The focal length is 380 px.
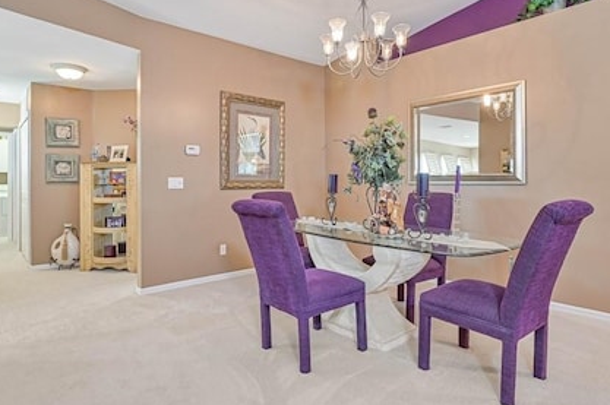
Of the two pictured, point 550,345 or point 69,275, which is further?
point 69,275

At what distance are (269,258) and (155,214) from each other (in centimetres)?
197

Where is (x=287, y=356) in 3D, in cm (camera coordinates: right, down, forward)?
(-12, 95, 242)

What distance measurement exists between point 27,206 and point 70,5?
3.09 meters

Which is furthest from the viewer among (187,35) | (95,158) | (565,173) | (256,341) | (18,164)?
(18,164)

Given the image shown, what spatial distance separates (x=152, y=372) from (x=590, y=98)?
12.3ft

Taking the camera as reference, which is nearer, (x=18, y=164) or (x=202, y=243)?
(x=202, y=243)

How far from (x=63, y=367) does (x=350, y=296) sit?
1.75 m

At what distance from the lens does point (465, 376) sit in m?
2.21

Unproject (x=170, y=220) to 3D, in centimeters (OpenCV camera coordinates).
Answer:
(-139, 17, 387)

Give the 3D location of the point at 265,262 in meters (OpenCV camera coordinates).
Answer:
(-0.25, 0.36, 2.34)

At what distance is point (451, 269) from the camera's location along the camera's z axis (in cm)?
403

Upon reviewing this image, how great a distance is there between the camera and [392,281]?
2621 mm

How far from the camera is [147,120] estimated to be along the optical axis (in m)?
3.64

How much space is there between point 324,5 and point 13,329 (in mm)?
3891

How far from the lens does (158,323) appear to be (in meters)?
2.96

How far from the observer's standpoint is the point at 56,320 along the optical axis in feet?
9.80

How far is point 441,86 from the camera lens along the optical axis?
4022 mm

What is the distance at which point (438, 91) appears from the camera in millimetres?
4047

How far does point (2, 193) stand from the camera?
7.68 meters

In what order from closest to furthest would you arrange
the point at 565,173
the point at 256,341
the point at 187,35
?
1. the point at 256,341
2. the point at 565,173
3. the point at 187,35

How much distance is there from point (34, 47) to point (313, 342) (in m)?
3.63

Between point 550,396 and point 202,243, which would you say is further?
point 202,243
